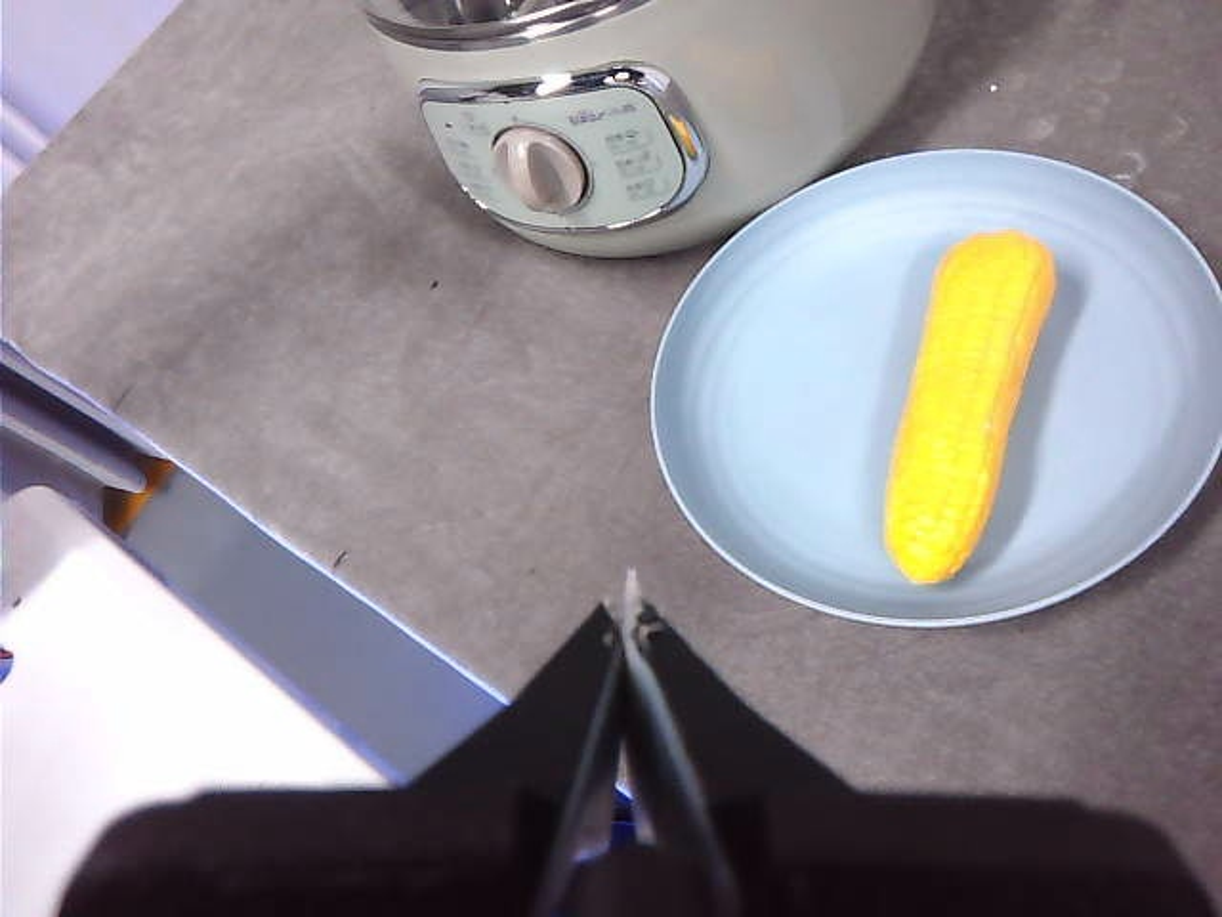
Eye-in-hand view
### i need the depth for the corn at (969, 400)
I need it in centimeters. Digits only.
28.5

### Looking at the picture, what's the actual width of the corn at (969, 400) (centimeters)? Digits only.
3.5

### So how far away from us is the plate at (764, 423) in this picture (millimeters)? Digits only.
349

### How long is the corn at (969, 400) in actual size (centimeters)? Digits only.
13.0

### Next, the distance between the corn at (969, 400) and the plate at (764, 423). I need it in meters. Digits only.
0.086

